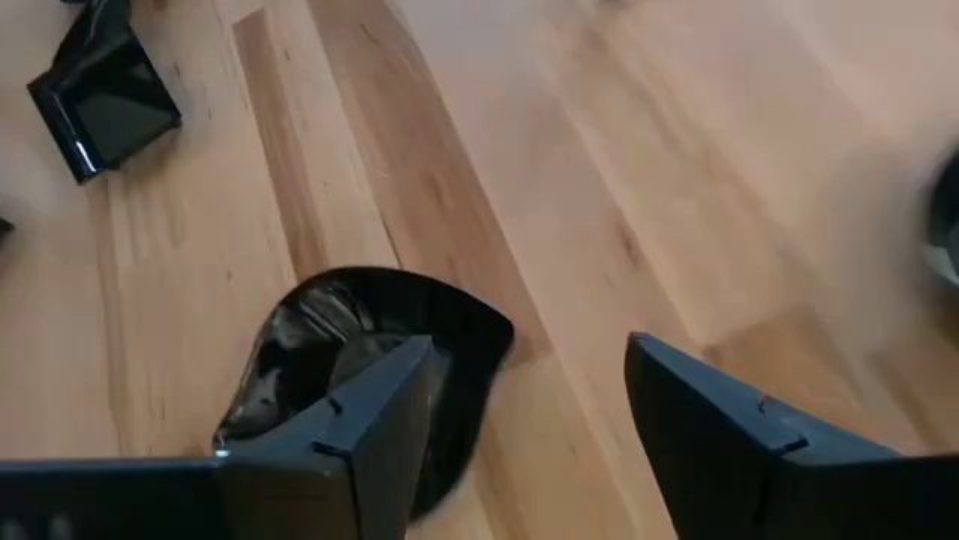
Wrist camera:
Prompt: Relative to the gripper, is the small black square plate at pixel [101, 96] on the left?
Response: yes

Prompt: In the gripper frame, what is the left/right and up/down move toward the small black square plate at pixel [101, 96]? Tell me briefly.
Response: Move the gripper 20.8 centimeters left and 5.2 centimeters up.

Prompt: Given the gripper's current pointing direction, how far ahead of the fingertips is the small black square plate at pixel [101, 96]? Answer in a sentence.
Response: The forward offset of the small black square plate at pixel [101, 96] from the gripper's fingertips along the tool axis is 16.3 centimeters.

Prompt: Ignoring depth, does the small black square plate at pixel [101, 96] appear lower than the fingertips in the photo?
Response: No.

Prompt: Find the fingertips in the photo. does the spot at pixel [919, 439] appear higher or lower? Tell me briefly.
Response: The spot at pixel [919, 439] is lower in the photo.

